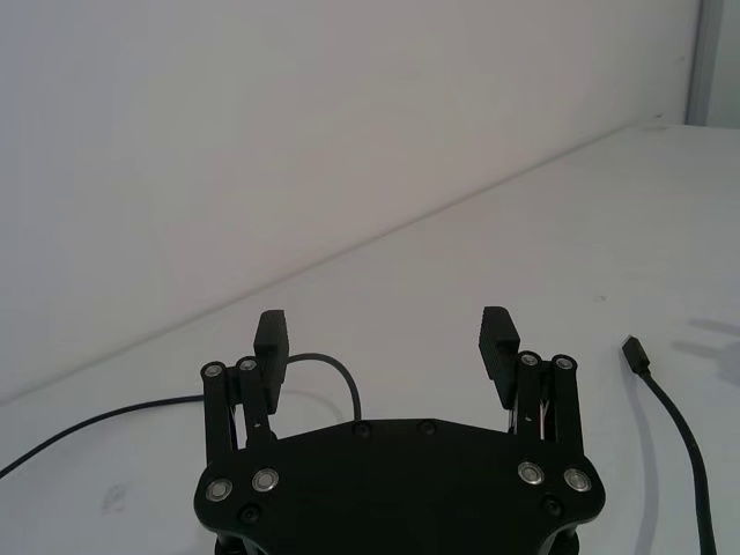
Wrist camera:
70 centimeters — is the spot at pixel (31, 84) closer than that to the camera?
yep

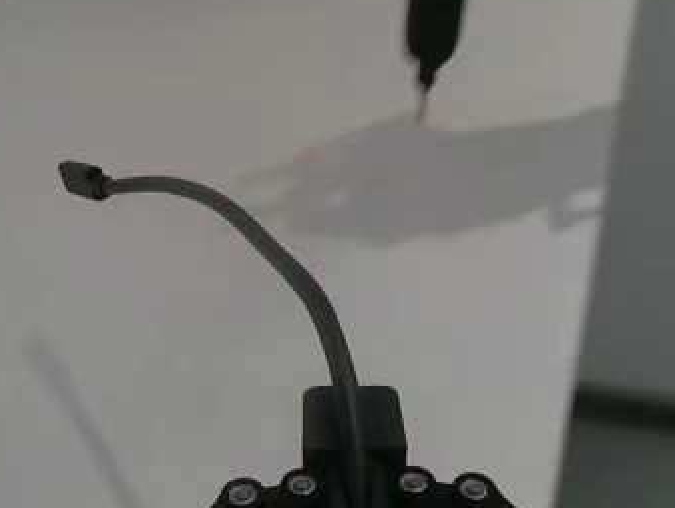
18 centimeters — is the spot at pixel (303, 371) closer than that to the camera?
nope

